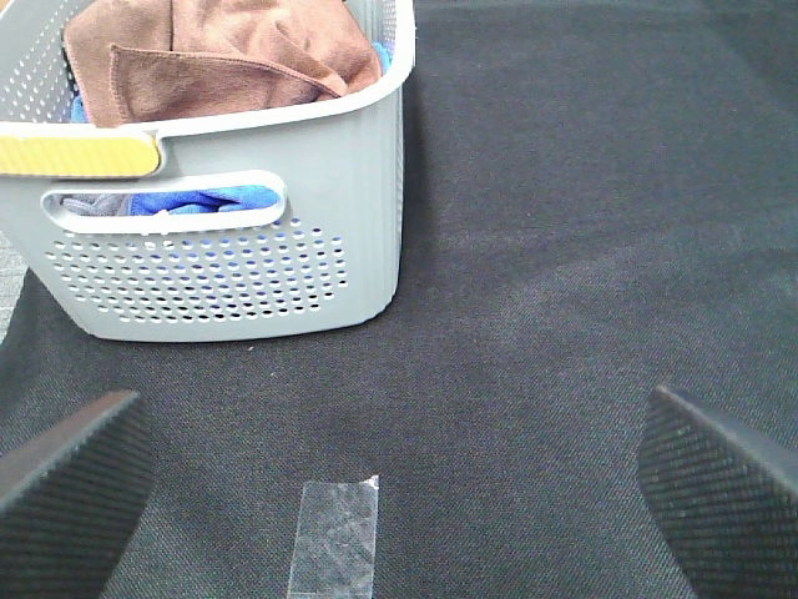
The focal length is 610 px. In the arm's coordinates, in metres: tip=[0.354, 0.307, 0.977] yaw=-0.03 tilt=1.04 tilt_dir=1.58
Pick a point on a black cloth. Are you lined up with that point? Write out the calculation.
Black cloth: pixel (561, 250)
Where the gripper would land, going straight down: below the picture
Gap right in the picture ≈ 0.117 m
Gap up in the picture ≈ 0.259 m
Picture right, in the arm's axes = (cos(yaw), sin(yaw)) = (cos(-0.03), sin(-0.03)) = (1.000, -0.030)
Picture up, in the arm's axes = (-sin(yaw), cos(yaw)) = (0.030, 1.000)
Move = gap right × picture right + gap up × picture up = 0.117 × (1.000, -0.030) + 0.259 × (0.030, 1.000) = (0.125, 0.255) m
New position = tip + move = (0.354, 0.307) + (0.125, 0.255) = (0.479, 0.562) m
Distance to move = √(0.125² + 0.255²) = 0.284 m
Lined up (within 0.02 m)? 0.284 ≥ 0.02, so no
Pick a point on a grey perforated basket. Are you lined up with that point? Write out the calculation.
Grey perforated basket: pixel (249, 262)
Where the gripper would land, going straight down: below the picture
Gap right in the picture ≈ -0.092 m
Gap up in the picture ≈ 0.178 m
Picture right, in the arm's axes = (cos(yaw), sin(yaw)) = (cos(-0.03), sin(-0.03)) = (1.000, -0.030)
Picture up, in the arm's axes = (-sin(yaw), cos(yaw)) = (0.030, 1.000)
Move = gap right × picture right + gap up × picture up = -0.092 × (1.000, -0.030) + 0.178 × (0.030, 1.000) = (-0.087, 0.181) m
New position = tip + move = (0.354, 0.307) + (-0.087, 0.181) = (0.267, 0.488) m
Distance to move = √((-0.087)² + 0.181²) = 0.201 m
Lined up (within 0.02 m)? 0.201 ≥ 0.02, so no
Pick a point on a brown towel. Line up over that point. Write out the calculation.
Brown towel: pixel (225, 50)
Where the gripper would land, going straight down: below the picture
Gap right in the picture ≈ -0.138 m
Gap up in the picture ≈ 0.379 m
Picture right, in the arm's axes = (cos(yaw), sin(yaw)) = (cos(-0.03), sin(-0.03)) = (1.000, -0.030)
Picture up, in the arm's axes = (-sin(yaw), cos(yaw)) = (0.030, 1.000)
Move = gap right × picture right + gap up × picture up = -0.138 × (1.000, -0.030) + 0.379 × (0.030, 1.000) = (-0.127, 0.383) m
New position = tip + move = (0.354, 0.307) + (-0.127, 0.383) = (0.227, 0.690) m
Distance to move = √((-0.127)² + 0.383²) = 0.404 m
Lined up to begin with (within 0.02 m)? 0.404 ≥ 0.02, so no
